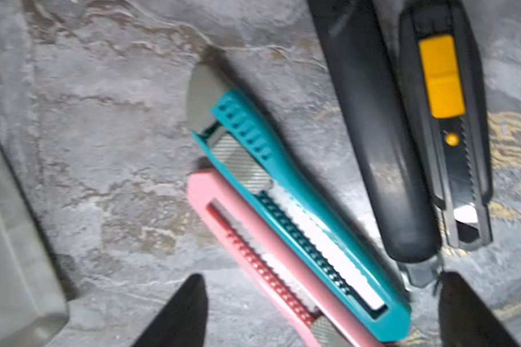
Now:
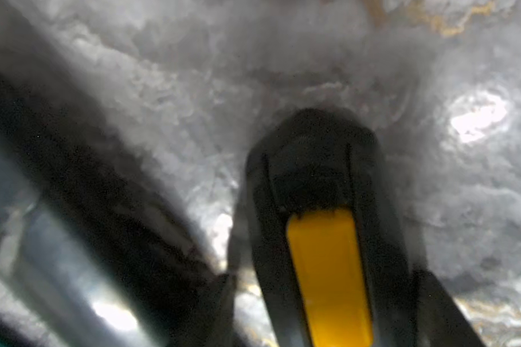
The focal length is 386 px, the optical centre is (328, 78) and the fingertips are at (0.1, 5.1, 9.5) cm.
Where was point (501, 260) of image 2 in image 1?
out of view
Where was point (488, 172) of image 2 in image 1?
out of view
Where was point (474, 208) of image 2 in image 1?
out of view
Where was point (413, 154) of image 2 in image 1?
[516, 18]
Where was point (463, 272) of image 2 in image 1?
out of view
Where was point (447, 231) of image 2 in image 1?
out of view
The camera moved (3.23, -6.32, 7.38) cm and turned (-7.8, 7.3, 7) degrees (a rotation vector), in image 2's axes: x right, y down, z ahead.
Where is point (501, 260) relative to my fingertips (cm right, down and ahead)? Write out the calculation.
Match in image 1: out of view, so can't triangulate
Depth by eye ≈ 8.4 cm
Right of the camera ≈ 3.8 cm
Down from the camera ≈ 3.7 cm
Offset = (right, down, depth) − fingertips = (3.8, 3.7, 8.4) − (0.1, 5.1, 9.5) = (3.7, -1.4, -1.1) cm
Would the fingertips close on that exact spot? maybe
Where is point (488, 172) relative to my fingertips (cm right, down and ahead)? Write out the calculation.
Match in image 1: out of view, so can't triangulate
Depth by eye ≈ 7.8 cm
Right of the camera = (x − centre x) × depth ÷ focal length = (488 − 328) × 7.8 ÷ 386 = 3.2 cm
Down from the camera = (y − centre y) × depth ÷ focal length = (172 − 78) × 7.8 ÷ 386 = 1.9 cm
Offset = (right, down, depth) − fingertips = (3.2, 1.9, 7.8) − (0.1, 5.1, 9.5) = (3.1, -3.2, -1.7) cm
Would the fingertips close on that exact spot? no
